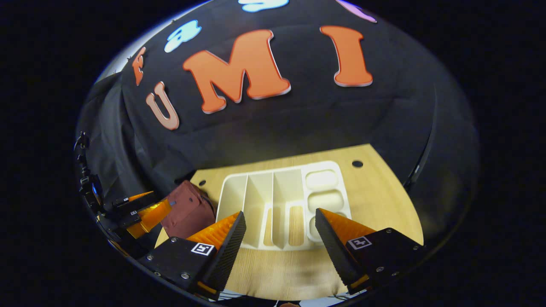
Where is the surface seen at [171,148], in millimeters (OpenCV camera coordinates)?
(-599, -58, 638)

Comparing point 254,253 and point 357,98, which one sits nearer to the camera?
point 254,253

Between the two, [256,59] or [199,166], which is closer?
[256,59]

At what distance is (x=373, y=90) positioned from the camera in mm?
362

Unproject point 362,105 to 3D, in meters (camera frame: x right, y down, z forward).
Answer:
(0.355, -0.234, 0.424)

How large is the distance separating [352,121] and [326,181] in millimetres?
356

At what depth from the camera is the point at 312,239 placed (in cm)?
21.5

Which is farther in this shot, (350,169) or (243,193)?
(350,169)

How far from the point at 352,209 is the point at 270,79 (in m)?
0.561

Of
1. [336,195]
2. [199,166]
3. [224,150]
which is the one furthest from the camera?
[199,166]

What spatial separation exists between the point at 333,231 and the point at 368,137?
0.643m

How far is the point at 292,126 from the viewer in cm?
53.4

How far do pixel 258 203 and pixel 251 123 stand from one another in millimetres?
344

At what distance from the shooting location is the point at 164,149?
629mm

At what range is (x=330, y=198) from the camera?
0.288 m

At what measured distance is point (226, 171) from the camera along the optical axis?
2.549 feet

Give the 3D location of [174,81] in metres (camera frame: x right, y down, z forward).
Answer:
(-0.421, -0.365, 0.375)

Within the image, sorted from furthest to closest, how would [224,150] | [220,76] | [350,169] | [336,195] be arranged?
1. [224,150]
2. [350,169]
3. [220,76]
4. [336,195]

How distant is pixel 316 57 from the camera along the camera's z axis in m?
0.314

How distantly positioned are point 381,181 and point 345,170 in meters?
0.173

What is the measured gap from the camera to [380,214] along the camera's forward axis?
0.998 ft

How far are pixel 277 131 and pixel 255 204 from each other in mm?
333

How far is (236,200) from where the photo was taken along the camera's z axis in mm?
454
